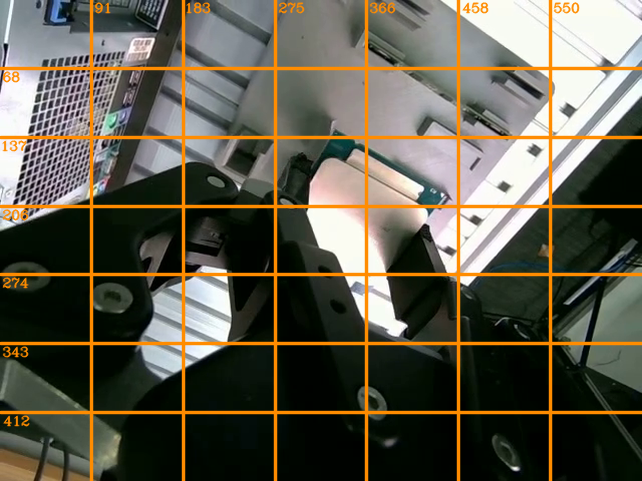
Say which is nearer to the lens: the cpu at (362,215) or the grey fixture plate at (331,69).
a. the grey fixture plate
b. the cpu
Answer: b. the cpu
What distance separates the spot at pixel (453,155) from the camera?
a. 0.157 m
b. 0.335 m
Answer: b. 0.335 m
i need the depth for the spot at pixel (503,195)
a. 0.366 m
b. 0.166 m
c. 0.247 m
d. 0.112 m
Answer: a. 0.366 m
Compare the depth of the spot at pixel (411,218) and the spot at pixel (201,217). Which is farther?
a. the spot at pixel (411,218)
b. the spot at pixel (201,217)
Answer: a. the spot at pixel (411,218)
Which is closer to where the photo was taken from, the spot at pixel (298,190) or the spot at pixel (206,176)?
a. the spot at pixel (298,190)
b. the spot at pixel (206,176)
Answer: b. the spot at pixel (206,176)
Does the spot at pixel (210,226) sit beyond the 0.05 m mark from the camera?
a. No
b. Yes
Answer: b. Yes
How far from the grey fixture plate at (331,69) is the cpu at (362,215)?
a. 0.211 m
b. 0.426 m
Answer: a. 0.211 m
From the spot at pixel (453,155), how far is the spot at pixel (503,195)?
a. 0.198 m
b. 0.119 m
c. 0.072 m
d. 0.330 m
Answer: c. 0.072 m
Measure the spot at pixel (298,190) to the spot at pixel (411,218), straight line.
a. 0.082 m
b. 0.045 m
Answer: b. 0.045 m
